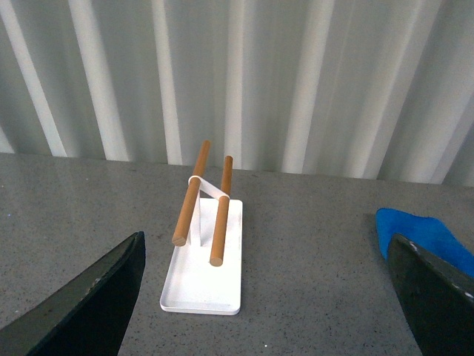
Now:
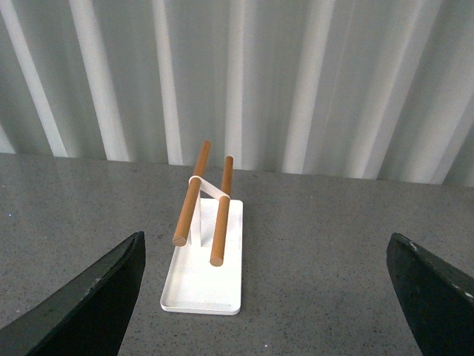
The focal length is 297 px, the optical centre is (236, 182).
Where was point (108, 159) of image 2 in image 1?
[107, 158]
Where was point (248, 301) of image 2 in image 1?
[248, 301]
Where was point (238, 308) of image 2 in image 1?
[237, 308]
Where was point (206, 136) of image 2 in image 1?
[205, 135]
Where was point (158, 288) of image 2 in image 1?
[158, 288]
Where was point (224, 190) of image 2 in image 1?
[224, 190]
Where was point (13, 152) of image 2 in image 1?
[12, 152]
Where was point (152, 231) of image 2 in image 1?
[152, 230]
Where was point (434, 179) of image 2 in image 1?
[434, 179]
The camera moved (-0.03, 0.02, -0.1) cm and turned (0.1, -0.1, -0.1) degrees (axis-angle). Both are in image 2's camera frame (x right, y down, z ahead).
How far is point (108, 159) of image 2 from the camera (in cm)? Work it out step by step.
In image 1: (107, 158)
Lens distortion: small
Corrected for the turn = (107, 158) rotated by (-0.1, 0.1, 0.1) degrees = (108, 158)
Disparity in y = 158 − 159 = -1 px, too small to triangulate
Depth ≈ 73.9 cm
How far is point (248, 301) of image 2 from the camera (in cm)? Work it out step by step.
In image 1: (248, 301)
Lens distortion: small
Corrected for the turn = (248, 301) rotated by (-0.1, 0.1, 0.1) degrees = (248, 302)
Disparity in y = 302 − 301 = 1 px, too small to triangulate
Depth ≈ 40.5 cm
